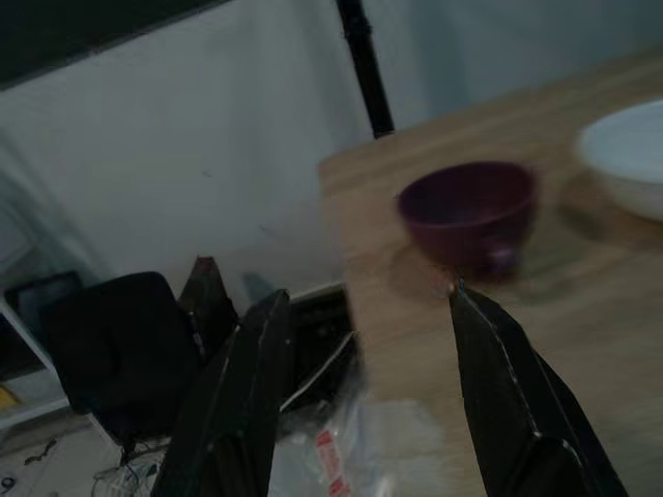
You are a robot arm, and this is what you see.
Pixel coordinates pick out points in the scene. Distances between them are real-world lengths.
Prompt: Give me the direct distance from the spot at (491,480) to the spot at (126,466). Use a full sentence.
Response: The distance from the spot at (491,480) to the spot at (126,466) is 134.0 centimeters.

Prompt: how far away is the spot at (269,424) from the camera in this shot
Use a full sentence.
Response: From the lens, the spot at (269,424) is about 8.2 centimeters away.

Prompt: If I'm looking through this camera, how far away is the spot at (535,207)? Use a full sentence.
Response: The camera is separated from the spot at (535,207) by 27.4 centimeters.

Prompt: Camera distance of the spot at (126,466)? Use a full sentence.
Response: From where the picture was taken, the spot at (126,466) is about 113.5 centimeters away.

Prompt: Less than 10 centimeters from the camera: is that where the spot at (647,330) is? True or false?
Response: False

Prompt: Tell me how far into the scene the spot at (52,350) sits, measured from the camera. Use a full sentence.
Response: Seen from the camera, the spot at (52,350) lies at a depth of 106.1 centimeters.

